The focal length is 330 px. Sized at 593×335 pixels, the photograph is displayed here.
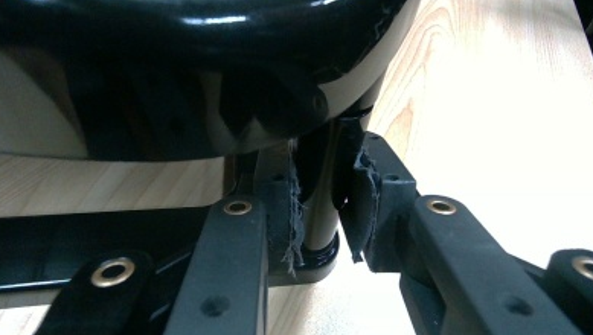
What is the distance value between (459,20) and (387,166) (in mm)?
252

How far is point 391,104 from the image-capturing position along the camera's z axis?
0.644 feet

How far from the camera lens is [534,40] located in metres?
0.263

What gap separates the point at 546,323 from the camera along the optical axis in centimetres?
4.6

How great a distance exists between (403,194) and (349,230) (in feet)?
0.071

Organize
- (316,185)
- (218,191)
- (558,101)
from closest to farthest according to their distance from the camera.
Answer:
1. (316,185)
2. (218,191)
3. (558,101)

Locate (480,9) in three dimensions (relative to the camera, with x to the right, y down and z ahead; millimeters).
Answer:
(164, -140, 290)

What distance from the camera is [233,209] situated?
7.7 cm

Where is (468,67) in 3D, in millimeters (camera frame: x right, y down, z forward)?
(120, -70, 229)

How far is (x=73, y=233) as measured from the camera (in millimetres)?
112

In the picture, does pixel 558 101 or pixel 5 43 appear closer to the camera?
pixel 5 43

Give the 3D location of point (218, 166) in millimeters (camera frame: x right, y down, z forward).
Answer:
(-37, 0, 156)

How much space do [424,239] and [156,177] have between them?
123mm

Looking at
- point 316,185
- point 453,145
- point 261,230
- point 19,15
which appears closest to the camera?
point 19,15

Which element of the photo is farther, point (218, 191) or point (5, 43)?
point (218, 191)

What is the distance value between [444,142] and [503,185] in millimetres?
36

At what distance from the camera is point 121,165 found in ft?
0.502

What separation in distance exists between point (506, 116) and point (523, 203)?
0.066m

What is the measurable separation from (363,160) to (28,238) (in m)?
0.111

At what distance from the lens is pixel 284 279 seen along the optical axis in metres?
0.113

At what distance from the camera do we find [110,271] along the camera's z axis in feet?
0.199

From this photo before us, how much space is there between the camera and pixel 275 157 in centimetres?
8.9

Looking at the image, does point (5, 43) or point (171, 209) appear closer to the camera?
point (5, 43)
